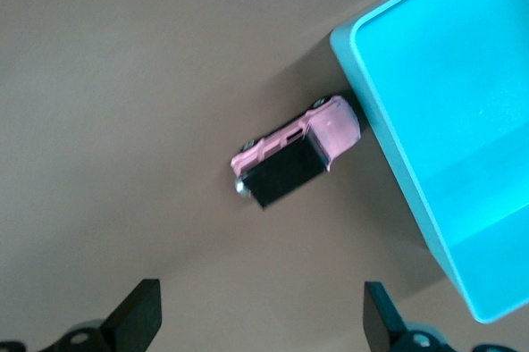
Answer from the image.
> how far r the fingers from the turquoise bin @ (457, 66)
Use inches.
12.1
